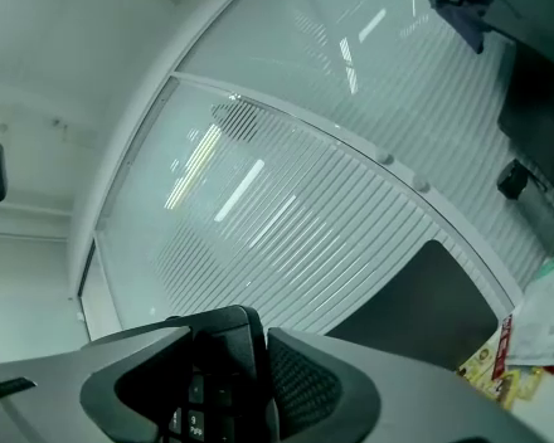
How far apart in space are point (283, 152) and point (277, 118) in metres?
0.103

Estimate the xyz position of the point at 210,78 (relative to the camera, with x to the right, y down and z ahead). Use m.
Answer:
(-0.214, -0.531, 0.585)

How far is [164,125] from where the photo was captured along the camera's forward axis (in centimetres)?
67.6

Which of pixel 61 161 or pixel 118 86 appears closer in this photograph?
pixel 118 86

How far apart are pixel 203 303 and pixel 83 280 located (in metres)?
1.375

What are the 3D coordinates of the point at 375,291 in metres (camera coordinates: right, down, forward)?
(0.195, 0.130, 0.351)

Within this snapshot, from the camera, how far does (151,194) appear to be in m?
0.645

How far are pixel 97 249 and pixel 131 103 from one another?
0.874 metres

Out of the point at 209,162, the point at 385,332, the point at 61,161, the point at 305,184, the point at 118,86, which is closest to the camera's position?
the point at 385,332

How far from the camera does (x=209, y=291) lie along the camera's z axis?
48.8 centimetres

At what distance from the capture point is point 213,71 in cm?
58.6

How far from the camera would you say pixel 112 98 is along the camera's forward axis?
0.963 metres

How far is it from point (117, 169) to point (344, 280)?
1.156 m

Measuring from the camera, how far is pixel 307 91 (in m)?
0.450

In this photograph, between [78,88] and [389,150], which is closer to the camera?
[389,150]

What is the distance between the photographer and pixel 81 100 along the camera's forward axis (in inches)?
40.84

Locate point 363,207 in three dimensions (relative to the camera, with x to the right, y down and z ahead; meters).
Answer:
(0.174, -0.030, 0.385)

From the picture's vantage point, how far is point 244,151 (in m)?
0.503

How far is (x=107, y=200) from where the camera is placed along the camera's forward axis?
831 mm

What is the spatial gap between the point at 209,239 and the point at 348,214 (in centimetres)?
35.9

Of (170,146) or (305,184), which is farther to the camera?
(170,146)

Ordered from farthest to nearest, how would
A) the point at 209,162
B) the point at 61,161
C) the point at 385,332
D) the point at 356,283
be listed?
the point at 61,161, the point at 209,162, the point at 356,283, the point at 385,332

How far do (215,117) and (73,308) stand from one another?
208.5 cm
